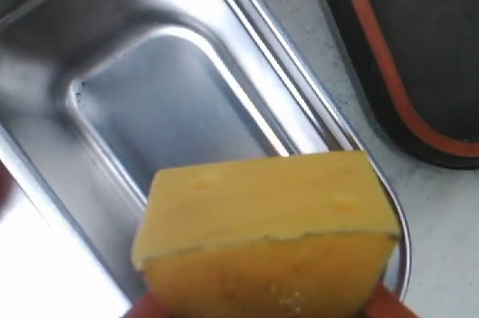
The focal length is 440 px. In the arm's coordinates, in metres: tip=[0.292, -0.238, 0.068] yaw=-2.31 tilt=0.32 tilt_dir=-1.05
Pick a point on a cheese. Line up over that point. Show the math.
Cheese: pixel (272, 237)
Spot straight below the gripper: (267, 290)
Error right in the picture: about -0.004 m
Error up in the picture: about 0.022 m
Picture right, in the arm's axes = (cos(yaw), sin(yaw)) = (cos(-2.31), sin(-2.31)) = (-0.674, -0.739)
Picture up, in the arm's axes = (-sin(yaw), cos(yaw)) = (0.739, -0.674)
Move = error right * picture right + error up * picture up = -0.004 * (-0.674, -0.739) + 0.022 * (0.739, -0.674) = (0.019, -0.012) m
Target = tip + move = (0.292, -0.238) + (0.019, -0.012) = (0.311, -0.250) m
Length of the move = sqrt(0.019^2 + (-0.012)^2) = 0.022 m
Lined up already (within 0.02 m)? 0.022 >= 0.02, so no
